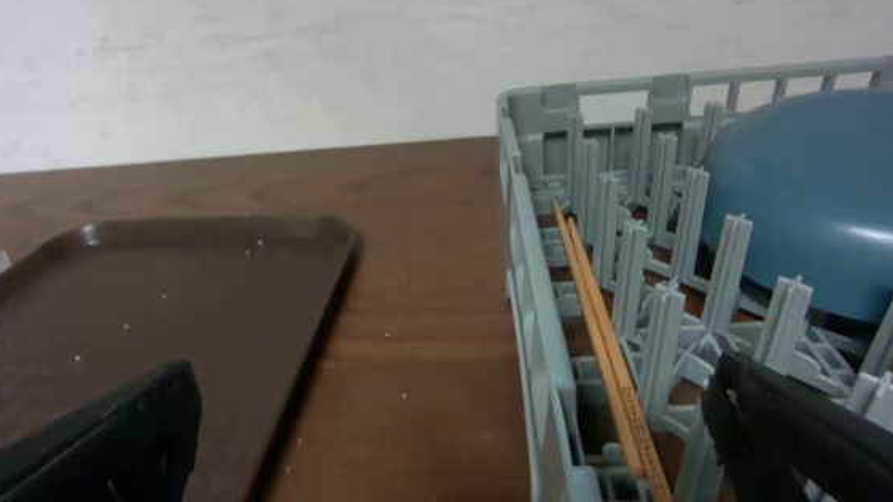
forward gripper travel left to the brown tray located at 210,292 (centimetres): 26.7
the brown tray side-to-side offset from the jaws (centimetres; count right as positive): -18.4
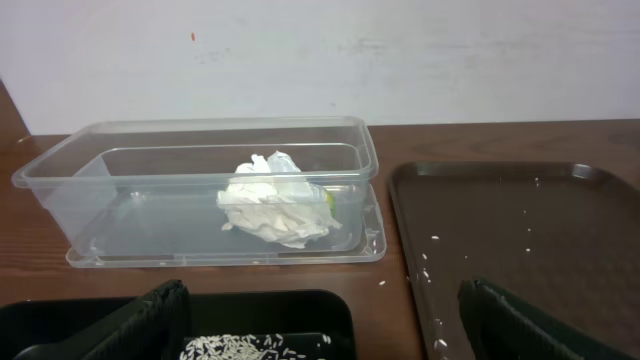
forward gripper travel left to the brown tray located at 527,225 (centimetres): 23.1
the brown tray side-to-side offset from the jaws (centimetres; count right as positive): +22.9
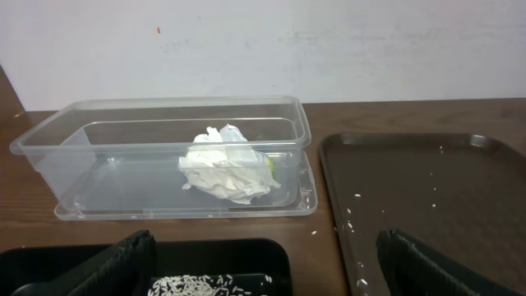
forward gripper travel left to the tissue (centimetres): 20.4
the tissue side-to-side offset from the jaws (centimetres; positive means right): -4.3
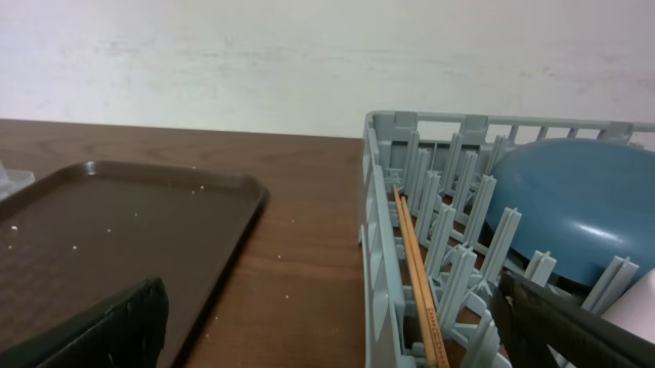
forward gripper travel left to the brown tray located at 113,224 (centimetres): 25.2
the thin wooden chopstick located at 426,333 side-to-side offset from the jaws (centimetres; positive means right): +7.6
